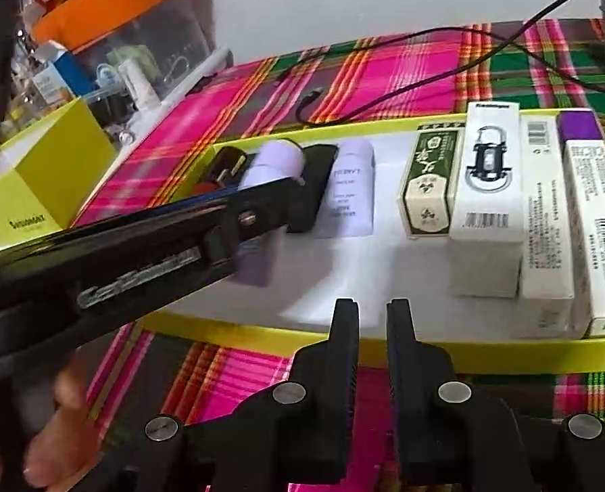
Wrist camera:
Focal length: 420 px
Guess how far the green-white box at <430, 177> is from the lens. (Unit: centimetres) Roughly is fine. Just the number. 20
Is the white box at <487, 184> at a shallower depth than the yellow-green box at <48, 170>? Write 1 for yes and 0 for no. 1
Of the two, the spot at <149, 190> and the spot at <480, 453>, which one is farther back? spot at <149, 190>
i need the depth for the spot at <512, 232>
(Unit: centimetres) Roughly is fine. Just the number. 15
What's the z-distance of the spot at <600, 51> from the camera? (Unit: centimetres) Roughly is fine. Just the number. 28
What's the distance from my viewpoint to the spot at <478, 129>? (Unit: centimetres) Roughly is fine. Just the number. 20
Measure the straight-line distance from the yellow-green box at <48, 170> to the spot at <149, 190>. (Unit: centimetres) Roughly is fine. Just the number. 14
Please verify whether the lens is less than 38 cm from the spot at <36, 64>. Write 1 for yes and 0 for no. 0
